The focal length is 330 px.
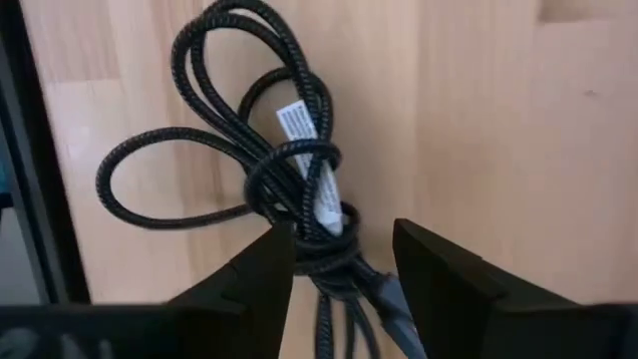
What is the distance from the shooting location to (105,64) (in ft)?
0.502

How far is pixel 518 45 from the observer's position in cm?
12.6

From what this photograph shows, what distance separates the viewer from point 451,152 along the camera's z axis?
13.9cm

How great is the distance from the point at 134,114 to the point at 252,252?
0.119 m

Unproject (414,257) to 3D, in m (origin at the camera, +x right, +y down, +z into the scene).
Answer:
(0.027, 0.022, 0.090)

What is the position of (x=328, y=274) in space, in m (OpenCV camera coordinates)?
(0.004, 0.040, 0.138)

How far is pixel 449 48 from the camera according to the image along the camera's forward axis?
13.0 cm

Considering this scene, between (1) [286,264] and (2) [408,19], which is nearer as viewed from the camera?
(1) [286,264]

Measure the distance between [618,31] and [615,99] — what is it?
0.081 feet

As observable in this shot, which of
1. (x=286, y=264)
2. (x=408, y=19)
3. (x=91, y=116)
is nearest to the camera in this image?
(x=286, y=264)

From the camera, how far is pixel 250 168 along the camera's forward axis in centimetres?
13.1

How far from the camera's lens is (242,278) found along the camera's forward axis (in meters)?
0.064

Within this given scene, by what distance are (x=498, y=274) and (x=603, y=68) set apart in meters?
0.109

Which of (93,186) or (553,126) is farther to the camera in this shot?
(93,186)

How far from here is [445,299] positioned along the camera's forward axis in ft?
0.245

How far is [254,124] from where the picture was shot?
0.491 ft

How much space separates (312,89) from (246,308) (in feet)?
0.291
